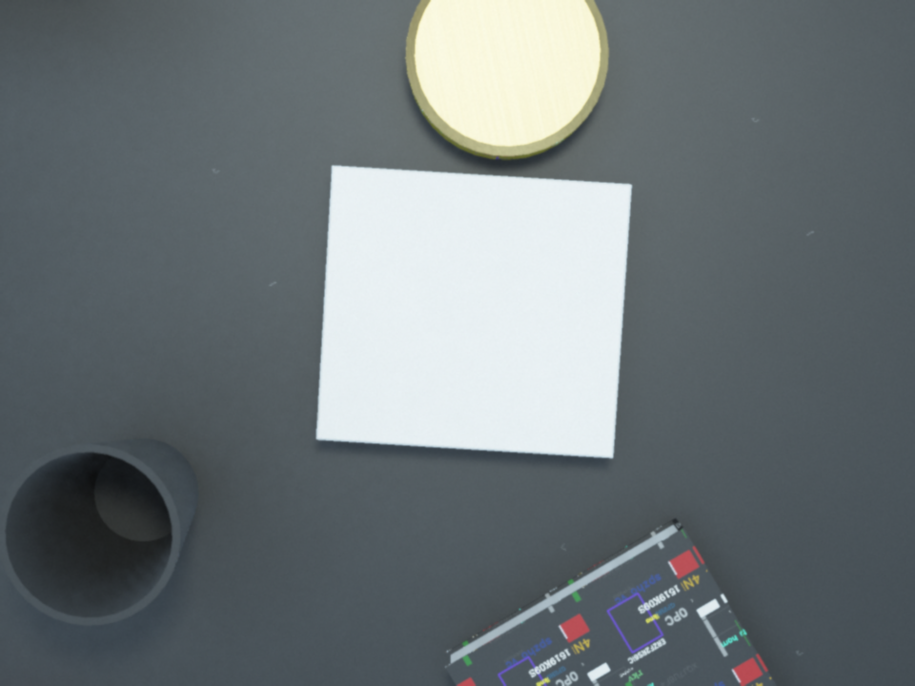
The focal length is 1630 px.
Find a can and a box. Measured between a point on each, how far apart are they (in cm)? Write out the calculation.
Can: pixel (506, 71), depth ≈ 67.7 cm
Box: pixel (473, 312), depth ≈ 68.8 cm
Gap across the image ≈ 10.1 cm
Depth gap = 68.8 - 67.7 = 1.1 cm
Distance = √(gap across the image² + depth gap²) = √(10.1² + 1.1²) = 10.2 cm
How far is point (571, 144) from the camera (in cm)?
71.4
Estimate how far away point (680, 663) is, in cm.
70.0
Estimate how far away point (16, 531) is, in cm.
62.6
